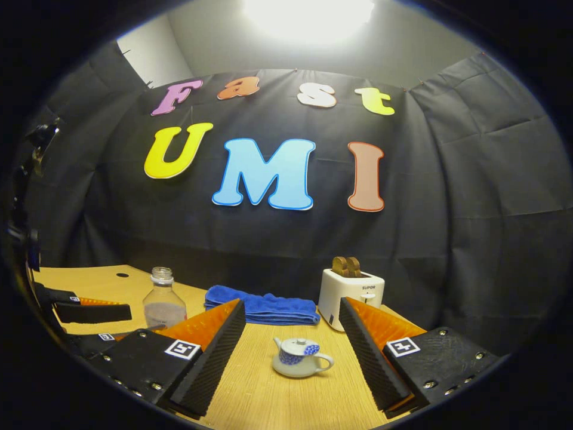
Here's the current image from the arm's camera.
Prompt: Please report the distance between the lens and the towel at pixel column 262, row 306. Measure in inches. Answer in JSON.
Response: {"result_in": 17.7}

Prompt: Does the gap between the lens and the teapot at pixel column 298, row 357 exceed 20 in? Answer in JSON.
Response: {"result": false}

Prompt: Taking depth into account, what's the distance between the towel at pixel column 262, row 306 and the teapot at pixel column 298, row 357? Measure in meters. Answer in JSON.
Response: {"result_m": 0.264}

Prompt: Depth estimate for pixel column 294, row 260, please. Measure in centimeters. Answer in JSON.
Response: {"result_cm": 59.5}

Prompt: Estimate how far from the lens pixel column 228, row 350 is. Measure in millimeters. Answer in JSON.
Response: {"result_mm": 86}

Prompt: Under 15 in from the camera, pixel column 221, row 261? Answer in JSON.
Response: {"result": false}

